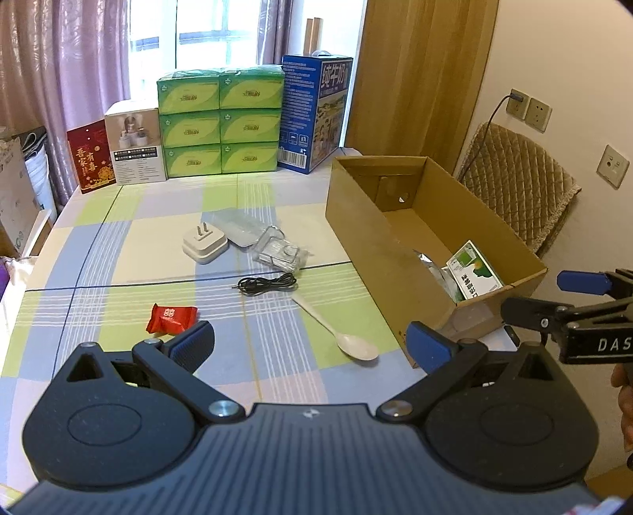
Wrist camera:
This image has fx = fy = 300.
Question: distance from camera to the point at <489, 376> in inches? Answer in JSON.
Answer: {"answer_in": 3}

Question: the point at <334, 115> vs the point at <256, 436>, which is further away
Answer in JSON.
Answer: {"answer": "point at <334, 115>"}

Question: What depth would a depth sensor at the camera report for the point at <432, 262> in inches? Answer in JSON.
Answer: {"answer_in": 16}

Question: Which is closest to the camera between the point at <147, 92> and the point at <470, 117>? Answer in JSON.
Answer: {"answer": "point at <470, 117>"}

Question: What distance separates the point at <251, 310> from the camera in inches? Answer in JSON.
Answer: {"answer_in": 16}

